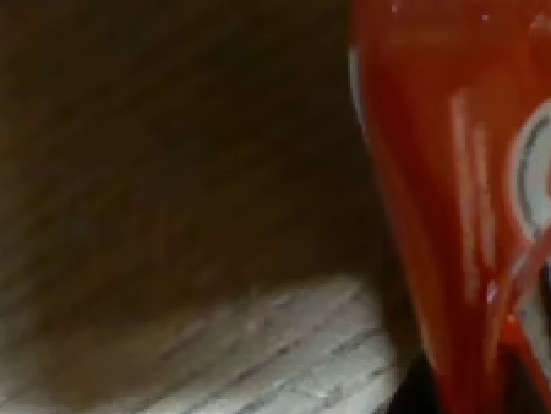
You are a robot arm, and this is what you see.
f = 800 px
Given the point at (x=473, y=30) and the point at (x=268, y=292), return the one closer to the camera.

the point at (x=473, y=30)

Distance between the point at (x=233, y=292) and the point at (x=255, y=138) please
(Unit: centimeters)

2.2 cm

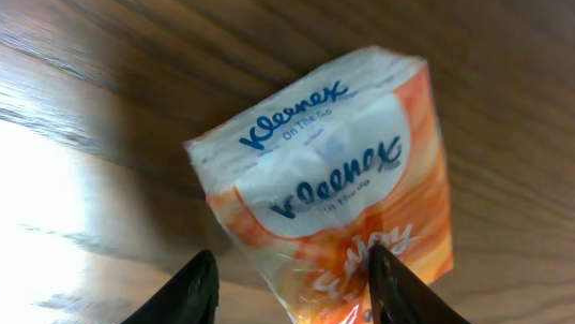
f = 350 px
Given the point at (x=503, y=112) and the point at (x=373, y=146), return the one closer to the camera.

the point at (x=373, y=146)

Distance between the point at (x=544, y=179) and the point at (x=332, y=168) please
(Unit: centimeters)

13.1 cm

